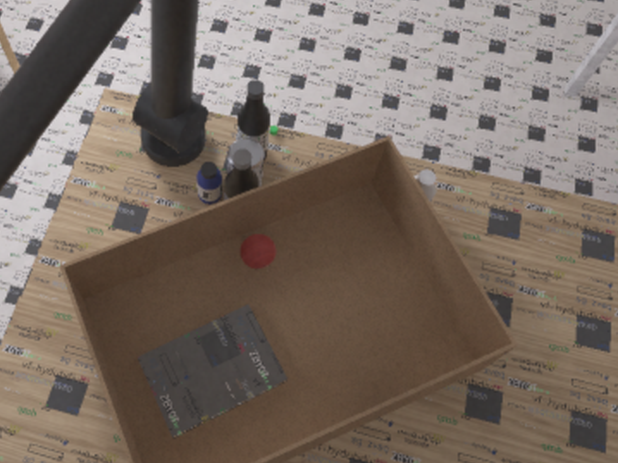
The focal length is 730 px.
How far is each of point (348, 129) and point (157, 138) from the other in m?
1.087

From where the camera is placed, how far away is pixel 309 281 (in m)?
1.338

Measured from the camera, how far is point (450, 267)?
1.252 m

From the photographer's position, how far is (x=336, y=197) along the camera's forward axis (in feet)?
4.626

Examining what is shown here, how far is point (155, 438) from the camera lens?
3.946 feet

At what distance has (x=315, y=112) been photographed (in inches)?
93.68

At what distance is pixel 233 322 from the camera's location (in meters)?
1.272

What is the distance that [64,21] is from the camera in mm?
897

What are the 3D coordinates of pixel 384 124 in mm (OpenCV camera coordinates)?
(241, -347, 2386)

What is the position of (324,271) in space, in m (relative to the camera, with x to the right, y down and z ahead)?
(0.026, 0.072, 1.348)

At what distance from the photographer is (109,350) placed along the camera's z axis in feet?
4.100

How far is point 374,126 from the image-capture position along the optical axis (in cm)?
238.0

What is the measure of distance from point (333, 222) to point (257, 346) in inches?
11.17

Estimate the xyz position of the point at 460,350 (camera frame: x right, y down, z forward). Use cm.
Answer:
(25.9, 20.5, 131.7)

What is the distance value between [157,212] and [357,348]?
1.461 feet
